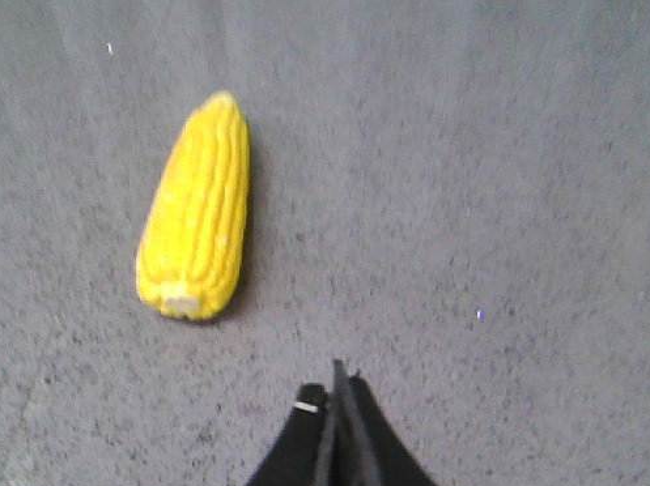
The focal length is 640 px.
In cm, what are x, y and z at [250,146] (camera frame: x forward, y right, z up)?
(44.0, -5.1, 6.5)

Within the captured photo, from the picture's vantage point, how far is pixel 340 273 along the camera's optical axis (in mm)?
359

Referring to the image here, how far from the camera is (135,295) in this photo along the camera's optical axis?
346mm

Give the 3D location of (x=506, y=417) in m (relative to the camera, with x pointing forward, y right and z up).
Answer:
(0.298, 0.084, -0.081)

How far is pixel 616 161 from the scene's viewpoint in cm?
43.3

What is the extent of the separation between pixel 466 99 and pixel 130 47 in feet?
0.900

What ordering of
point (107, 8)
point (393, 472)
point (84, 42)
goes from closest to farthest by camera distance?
point (393, 472), point (84, 42), point (107, 8)

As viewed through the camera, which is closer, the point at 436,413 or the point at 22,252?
the point at 436,413

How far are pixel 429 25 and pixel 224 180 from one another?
304mm

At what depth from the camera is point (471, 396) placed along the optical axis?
305 millimetres

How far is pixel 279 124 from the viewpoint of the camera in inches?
18.06

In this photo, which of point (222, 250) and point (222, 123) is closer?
point (222, 250)

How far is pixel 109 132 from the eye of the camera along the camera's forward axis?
17.63 inches

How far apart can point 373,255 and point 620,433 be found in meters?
0.153

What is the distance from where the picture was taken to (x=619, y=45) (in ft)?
1.791

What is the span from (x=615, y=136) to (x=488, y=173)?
0.340 feet

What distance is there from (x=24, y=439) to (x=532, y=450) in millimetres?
226

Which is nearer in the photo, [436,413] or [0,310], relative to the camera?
[436,413]

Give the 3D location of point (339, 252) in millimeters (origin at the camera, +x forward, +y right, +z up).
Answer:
(370, 8, -6)

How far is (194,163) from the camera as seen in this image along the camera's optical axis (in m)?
0.356

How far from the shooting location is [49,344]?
1.059ft

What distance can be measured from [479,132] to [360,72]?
11.3 cm

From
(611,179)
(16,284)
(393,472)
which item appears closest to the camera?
(393,472)
